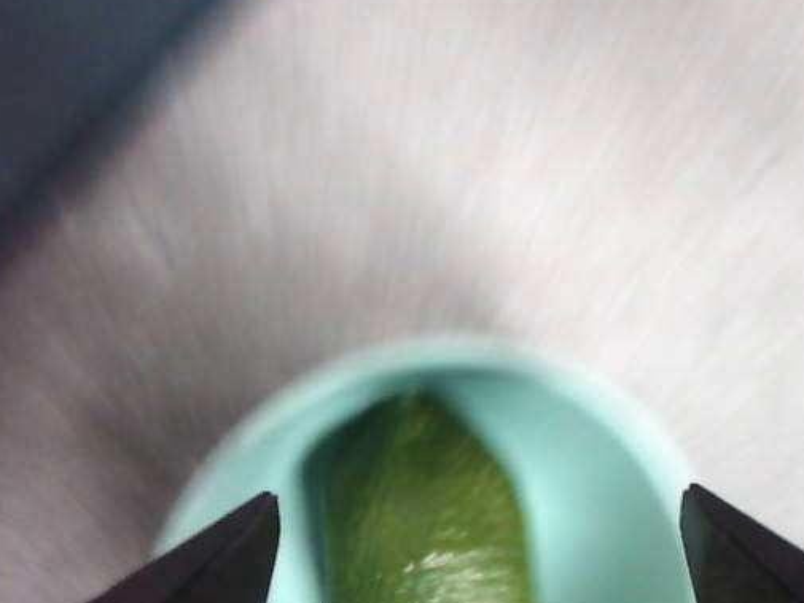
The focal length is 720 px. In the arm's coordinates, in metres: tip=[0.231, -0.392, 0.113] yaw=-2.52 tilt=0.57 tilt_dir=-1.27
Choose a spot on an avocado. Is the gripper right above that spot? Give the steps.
Avocado: at (432, 591)
Going straight down, the gripper lands at: (452, 497)
Error right in the image ≈ -0.005 m
Error up in the image ≈ -0.020 m
Image right, in the arm's axes = (cos(yaw), sin(yaw)) = (cos(-2.52), sin(-2.52)) = (-0.813, -0.582)
Image up, in the arm's axes = (-sin(yaw), cos(yaw)) = (0.582, -0.813)
Move = error right · image right + error up · image up = -0.005 · (-0.813, -0.582) + (-0.020) · (0.582, -0.813) = (-0.008, 0.019) m
New position = tip + move = (0.231, -0.392) + (-0.008, 0.019) = (0.223, -0.373) m
Distance to move = √((-0.008)² + 0.019²) = 0.021 m
Lined up (within 0.02 m)? 0.021 ≥ 0.02, so no
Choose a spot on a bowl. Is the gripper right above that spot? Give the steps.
Bowl: at (599, 479)
Going straight down, the gripper lands at: (452, 497)
Error right in the image ≈ 0.039 m
Error up in the image ≈ 0.003 m
Image right, in the arm's axes = (cos(yaw), sin(yaw)) = (cos(-2.52), sin(-2.52)) = (-0.813, -0.582)
Image up, in the arm's axes = (-sin(yaw), cos(yaw)) = (0.582, -0.813)
Move = error right · image right + error up · image up = 0.039 · (-0.813, -0.582) + 0.003 · (0.582, -0.813) = (-0.030, -0.025) m
New position = tip + move = (0.231, -0.392) + (-0.030, -0.025) = (0.201, -0.417) m
Distance to move = √((-0.030)² + (-0.025)²) = 0.039 m
Lined up (within 0.02 m)? 0.039 ≥ 0.02, so no
